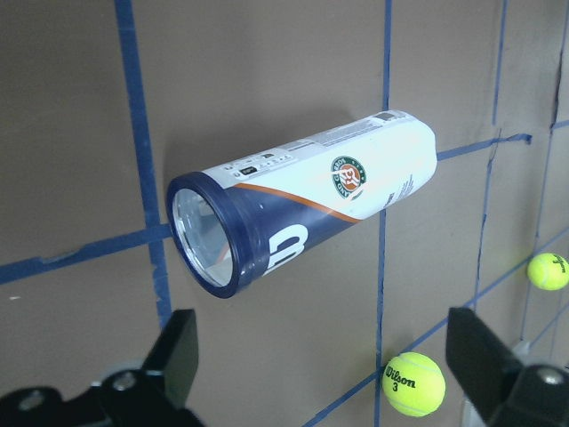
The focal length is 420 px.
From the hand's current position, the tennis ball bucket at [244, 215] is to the left.
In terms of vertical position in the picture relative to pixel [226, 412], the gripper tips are further up.
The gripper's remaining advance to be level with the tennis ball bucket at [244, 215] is 7 cm.
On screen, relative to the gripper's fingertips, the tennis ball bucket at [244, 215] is higher.
